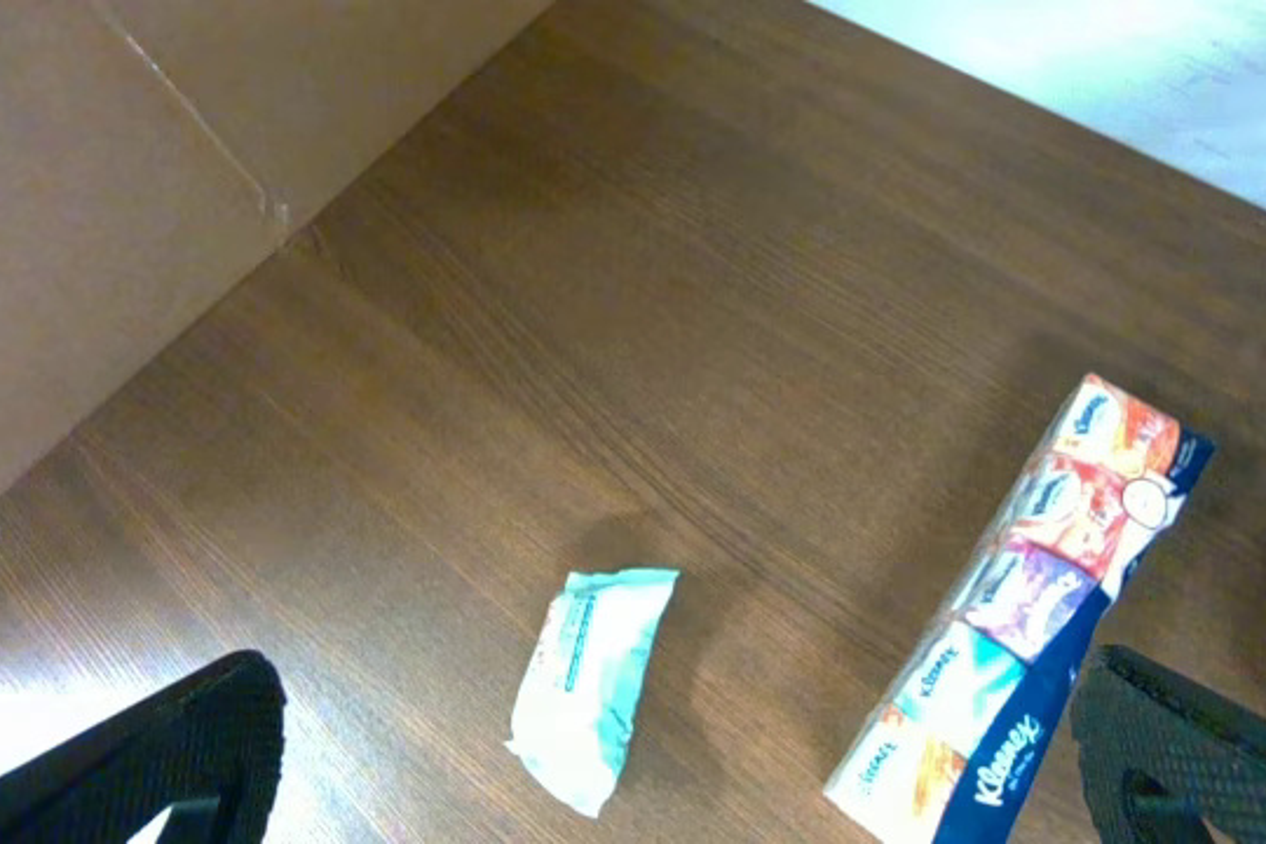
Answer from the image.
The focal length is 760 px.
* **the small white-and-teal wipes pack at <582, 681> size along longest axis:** 112 mm.
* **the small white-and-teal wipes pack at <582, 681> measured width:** 59 mm.
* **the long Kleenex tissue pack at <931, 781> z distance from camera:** 346 mm.
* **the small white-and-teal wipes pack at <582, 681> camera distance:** 388 mm.
